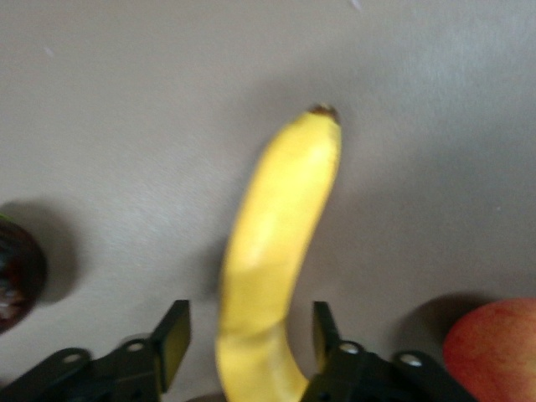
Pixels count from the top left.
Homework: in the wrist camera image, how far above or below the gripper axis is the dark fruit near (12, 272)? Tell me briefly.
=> 3.1 centimeters up in the wrist view.
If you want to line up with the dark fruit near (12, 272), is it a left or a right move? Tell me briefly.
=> Easy: left.
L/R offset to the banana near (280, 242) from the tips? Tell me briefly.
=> 1.5 centimeters to the right, more or less.
